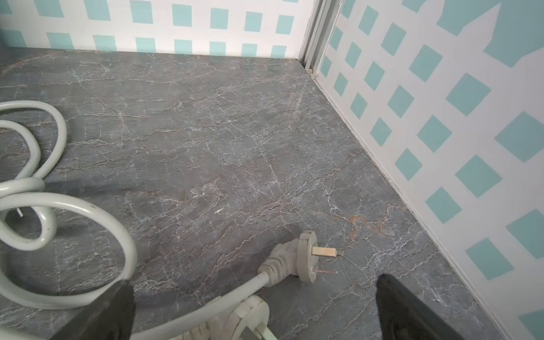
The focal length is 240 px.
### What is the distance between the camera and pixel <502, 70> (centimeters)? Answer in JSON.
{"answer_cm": 23.6}

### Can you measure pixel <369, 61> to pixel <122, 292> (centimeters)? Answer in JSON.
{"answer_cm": 40.4}

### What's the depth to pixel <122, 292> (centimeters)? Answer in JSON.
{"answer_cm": 8.1}

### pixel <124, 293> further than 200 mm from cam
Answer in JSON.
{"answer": false}

